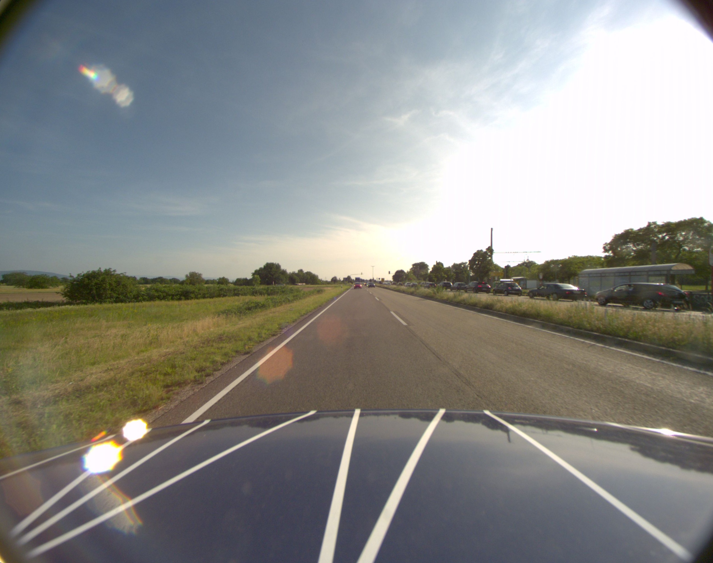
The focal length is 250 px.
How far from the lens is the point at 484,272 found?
4053 centimetres

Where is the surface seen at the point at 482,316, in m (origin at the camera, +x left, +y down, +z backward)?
(-5.41, 1.41, -10.86)

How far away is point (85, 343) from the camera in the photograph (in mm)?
10146

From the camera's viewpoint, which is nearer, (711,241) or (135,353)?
(135,353)

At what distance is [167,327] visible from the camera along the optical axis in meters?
13.4

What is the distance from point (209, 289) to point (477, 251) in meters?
41.6

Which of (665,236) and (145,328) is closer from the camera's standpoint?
(145,328)

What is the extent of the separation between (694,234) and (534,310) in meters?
39.1

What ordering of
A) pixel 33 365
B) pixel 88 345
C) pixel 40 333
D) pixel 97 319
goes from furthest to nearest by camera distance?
pixel 97 319, pixel 40 333, pixel 88 345, pixel 33 365

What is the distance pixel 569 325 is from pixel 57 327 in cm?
2285

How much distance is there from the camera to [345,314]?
13038mm

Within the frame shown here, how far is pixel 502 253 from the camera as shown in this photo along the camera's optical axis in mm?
46416

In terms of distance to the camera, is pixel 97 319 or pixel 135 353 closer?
pixel 135 353

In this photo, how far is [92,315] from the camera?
1731 cm

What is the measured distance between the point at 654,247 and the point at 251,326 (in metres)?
47.3

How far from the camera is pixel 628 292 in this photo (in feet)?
48.5

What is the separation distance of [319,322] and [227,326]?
5396 mm

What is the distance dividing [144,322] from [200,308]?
622 cm

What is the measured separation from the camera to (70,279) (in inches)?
1031

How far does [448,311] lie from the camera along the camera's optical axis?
13196 mm

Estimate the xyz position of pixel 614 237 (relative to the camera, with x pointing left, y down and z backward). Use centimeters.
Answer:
(-3640, -671, -3559)

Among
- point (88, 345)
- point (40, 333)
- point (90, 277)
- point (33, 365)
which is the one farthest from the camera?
point (90, 277)

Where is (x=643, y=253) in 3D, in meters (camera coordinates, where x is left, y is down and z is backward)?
(-36.25, -3.86, -31.73)
